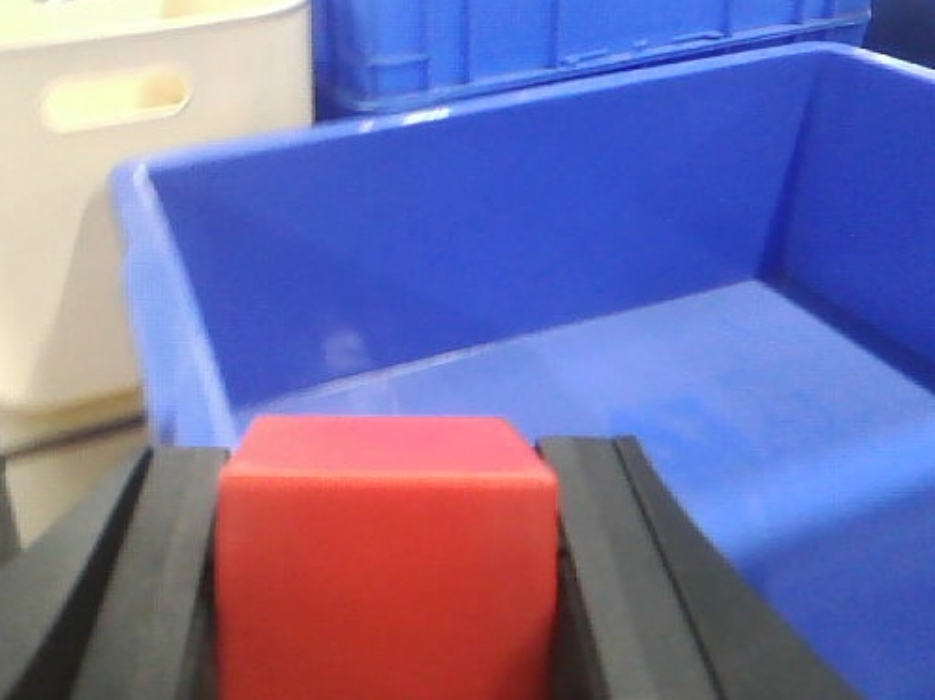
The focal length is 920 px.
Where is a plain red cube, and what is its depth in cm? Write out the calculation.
Location: (389, 545)
Edge pixels: (216, 589), (554, 589)
Apparent size = 554 - 216 = 338 px
Actual size ~ 3.3 cm
Depth = focal length * actual size / apparent size = 920 * 3.3 / 338 = 9.0 cm
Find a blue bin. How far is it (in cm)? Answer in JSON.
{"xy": [731, 259], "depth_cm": 66.0}
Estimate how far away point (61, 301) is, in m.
0.56
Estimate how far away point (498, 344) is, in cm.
61.6
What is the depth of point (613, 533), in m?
0.09
